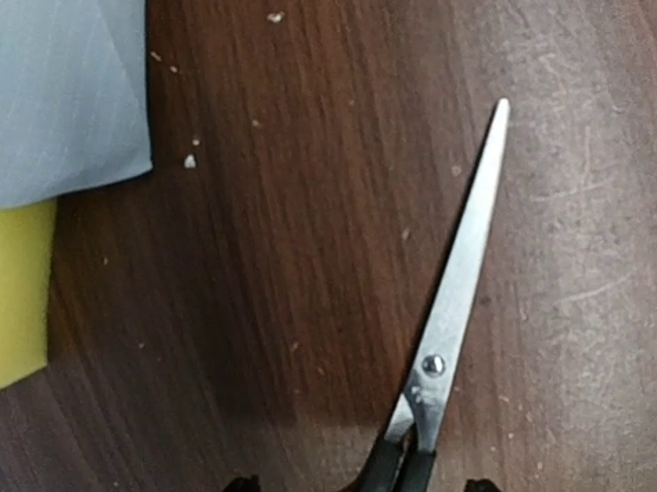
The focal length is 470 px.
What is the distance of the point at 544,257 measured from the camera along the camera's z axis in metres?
0.109

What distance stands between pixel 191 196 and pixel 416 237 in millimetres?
60

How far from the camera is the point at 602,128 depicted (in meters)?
0.103

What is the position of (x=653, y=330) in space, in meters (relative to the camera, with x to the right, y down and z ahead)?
(0.089, 0.023, 0.105)

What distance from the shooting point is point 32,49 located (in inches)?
2.93

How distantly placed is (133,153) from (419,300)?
8.1 centimetres

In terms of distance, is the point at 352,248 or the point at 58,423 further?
the point at 58,423

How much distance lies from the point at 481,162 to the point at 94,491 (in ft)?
0.547

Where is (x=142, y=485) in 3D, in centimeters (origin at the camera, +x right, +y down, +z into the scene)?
(-6.4, 8.0, 13.5)

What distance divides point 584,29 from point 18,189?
0.465 feet

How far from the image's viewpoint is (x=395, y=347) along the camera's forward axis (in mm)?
117

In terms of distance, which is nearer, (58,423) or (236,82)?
(236,82)

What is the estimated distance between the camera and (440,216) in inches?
4.40

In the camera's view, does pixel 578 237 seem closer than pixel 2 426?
Yes

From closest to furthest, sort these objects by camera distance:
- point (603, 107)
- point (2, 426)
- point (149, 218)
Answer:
point (603, 107), point (149, 218), point (2, 426)

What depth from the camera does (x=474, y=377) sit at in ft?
0.375

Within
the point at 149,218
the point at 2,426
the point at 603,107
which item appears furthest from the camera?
the point at 2,426

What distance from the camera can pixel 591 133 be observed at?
0.103 m

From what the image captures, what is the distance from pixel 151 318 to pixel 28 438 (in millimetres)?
83

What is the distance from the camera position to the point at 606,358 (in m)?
0.108

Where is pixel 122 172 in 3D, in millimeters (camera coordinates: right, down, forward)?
(-52, -19, 110)

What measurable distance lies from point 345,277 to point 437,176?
0.111 feet

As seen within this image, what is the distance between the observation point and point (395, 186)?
11.3cm
